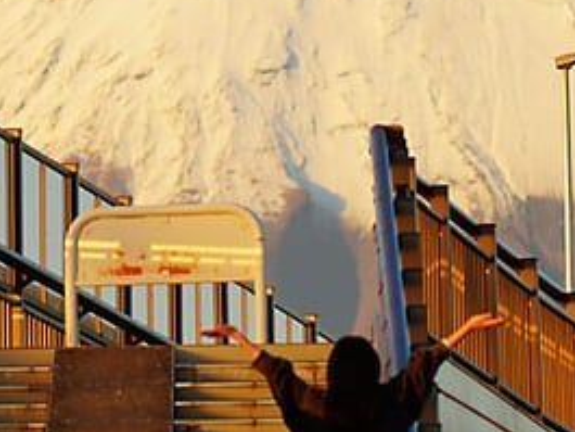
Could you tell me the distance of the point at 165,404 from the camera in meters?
22.5

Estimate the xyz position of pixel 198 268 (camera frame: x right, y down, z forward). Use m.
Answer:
(-0.49, 0.29, 25.48)

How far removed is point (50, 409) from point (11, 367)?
88 cm

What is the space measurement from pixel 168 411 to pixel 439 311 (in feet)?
14.8

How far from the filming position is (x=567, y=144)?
6102 centimetres

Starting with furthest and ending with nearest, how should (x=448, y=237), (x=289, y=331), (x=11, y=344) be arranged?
(x=289, y=331) → (x=11, y=344) → (x=448, y=237)

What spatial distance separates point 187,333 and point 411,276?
21.0 metres

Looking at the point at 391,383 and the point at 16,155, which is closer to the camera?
the point at 391,383

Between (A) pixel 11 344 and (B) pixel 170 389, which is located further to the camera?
(A) pixel 11 344

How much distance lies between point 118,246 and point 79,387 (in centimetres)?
328

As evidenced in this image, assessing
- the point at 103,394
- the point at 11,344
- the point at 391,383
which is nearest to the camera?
the point at 391,383

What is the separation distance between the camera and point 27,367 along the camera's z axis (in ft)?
75.9

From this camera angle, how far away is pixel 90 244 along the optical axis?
25818 mm

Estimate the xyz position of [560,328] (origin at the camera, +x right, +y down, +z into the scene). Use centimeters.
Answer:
(183, 75, 3065)

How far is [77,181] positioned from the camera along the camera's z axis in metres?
36.6

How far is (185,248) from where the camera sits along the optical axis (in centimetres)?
2553

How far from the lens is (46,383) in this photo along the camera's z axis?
23.0 metres

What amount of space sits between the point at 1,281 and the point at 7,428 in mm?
9744

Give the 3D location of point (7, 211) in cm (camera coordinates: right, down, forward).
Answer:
(-212, -3, 3473)

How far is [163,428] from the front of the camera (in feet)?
72.9

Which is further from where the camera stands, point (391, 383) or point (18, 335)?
point (18, 335)

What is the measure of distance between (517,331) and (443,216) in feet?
8.49

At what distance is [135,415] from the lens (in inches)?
882
